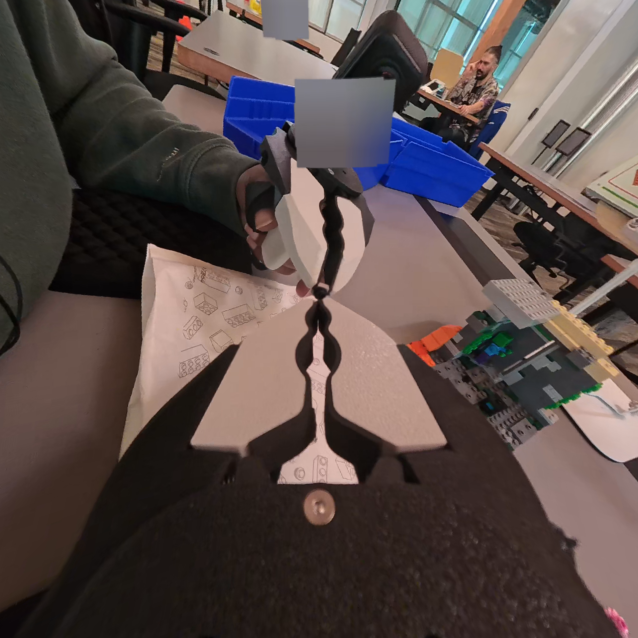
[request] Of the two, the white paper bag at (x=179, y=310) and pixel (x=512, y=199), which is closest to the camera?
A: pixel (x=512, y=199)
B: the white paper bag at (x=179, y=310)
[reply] B
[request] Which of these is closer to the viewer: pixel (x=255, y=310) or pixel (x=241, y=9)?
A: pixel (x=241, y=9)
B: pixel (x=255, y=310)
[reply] B
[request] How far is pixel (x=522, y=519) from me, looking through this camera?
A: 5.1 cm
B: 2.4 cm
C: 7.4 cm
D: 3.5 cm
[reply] A
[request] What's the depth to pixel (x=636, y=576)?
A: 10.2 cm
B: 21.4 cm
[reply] B
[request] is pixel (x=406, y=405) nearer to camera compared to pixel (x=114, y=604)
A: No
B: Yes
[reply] A
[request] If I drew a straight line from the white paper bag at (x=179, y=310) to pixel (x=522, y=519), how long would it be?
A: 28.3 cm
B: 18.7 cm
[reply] B
